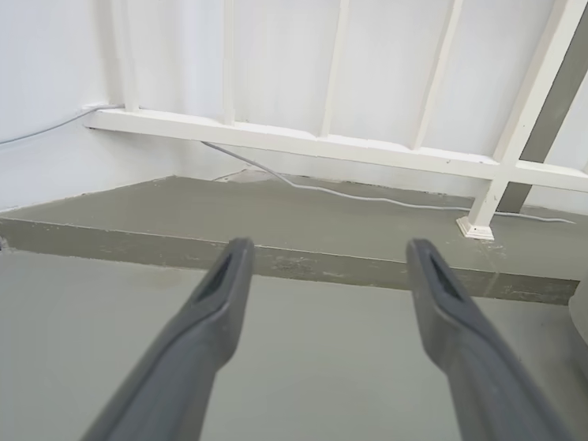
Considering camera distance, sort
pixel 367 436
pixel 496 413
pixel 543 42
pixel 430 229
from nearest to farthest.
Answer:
pixel 496 413 → pixel 367 436 → pixel 543 42 → pixel 430 229

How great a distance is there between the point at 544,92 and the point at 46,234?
988 mm

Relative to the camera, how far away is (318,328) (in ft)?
2.27

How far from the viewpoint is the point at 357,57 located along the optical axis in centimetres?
91.2

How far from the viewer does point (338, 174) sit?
1068 mm

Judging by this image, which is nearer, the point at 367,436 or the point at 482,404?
the point at 482,404

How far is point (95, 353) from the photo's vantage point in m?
0.61

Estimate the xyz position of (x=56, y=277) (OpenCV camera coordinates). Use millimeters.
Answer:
(-441, 106, 732)

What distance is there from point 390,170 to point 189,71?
1.849 ft

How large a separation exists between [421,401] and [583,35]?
842 mm

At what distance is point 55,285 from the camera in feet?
2.35

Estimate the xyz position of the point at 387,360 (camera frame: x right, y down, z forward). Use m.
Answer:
(0.160, 0.240, 0.645)

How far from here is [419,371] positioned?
63.4cm

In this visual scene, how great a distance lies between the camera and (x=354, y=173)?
1.07 metres

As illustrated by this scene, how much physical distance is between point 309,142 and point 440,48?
0.29 metres

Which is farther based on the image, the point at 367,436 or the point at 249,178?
the point at 249,178

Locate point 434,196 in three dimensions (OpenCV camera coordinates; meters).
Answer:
(0.377, -0.064, 1.015)

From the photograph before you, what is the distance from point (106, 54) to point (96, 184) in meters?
0.27

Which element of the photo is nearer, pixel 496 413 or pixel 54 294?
pixel 496 413

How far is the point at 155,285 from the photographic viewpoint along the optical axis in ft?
2.43

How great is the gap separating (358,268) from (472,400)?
2.336 ft

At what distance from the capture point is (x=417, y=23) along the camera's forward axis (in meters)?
0.87

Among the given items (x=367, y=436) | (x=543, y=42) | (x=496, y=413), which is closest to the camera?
(x=496, y=413)
